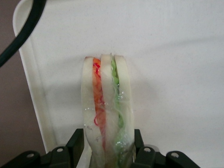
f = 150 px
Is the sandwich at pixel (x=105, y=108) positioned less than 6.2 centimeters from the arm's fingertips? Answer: yes
